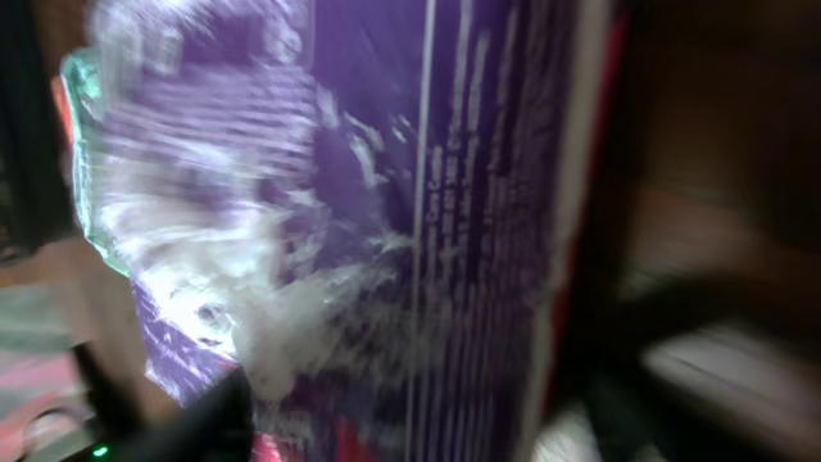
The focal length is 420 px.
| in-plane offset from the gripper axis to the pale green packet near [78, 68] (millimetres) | left: 116; up: 62 |
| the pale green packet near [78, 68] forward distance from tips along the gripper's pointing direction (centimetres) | 8.3 |
